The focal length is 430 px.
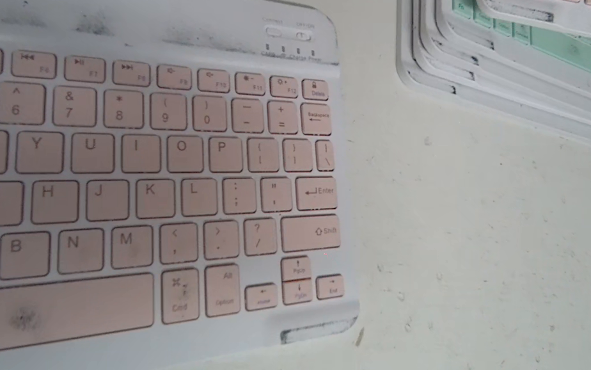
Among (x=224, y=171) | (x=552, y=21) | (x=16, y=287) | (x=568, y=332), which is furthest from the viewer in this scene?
(x=568, y=332)

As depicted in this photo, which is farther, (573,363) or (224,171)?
(573,363)

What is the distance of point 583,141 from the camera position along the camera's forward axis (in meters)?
0.292

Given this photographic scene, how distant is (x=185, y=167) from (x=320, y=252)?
0.069 metres

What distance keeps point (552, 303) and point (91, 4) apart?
28.7 cm

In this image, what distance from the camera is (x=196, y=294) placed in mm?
172

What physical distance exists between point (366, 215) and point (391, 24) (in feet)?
0.345

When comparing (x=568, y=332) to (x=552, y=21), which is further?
(x=568, y=332)

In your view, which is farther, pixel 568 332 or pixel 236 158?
pixel 568 332

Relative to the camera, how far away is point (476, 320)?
23.2cm

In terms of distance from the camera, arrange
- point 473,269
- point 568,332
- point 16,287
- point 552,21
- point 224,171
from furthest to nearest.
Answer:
point 568,332 → point 473,269 → point 552,21 → point 224,171 → point 16,287

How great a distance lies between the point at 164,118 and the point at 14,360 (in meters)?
0.091

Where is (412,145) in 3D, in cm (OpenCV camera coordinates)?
(6.5, -2.1, 23.1)

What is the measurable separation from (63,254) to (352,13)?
0.170m

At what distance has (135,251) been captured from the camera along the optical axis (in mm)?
168

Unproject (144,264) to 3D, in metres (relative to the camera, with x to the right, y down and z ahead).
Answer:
(-0.055, 0.027, 0.168)

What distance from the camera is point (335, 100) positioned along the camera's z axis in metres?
0.211

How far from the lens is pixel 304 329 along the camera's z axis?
18.7 cm

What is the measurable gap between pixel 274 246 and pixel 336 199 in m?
0.036

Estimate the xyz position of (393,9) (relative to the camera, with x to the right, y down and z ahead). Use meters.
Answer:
(0.057, -0.095, 0.239)

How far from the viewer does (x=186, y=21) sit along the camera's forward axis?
0.187 meters

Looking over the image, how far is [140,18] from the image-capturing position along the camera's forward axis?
0.180 metres

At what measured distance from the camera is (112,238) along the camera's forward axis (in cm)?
16.5
